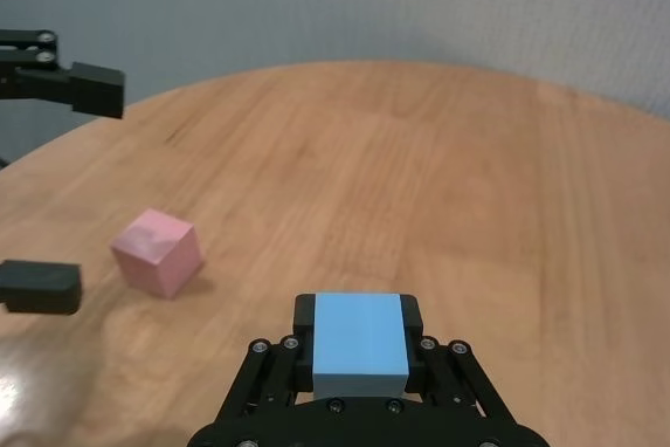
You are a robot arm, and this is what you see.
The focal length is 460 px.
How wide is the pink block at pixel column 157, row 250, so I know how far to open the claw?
The real-world width of the pink block at pixel column 157, row 250 is close to 0.042 m.
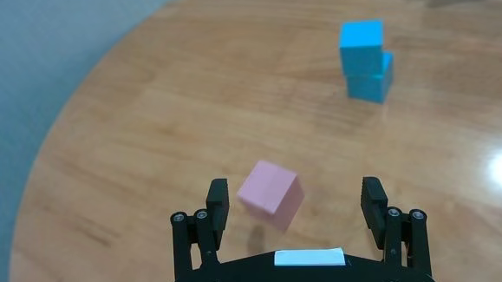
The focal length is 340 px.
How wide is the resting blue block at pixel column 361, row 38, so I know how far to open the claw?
The real-world width of the resting blue block at pixel column 361, row 38 is close to 0.029 m.
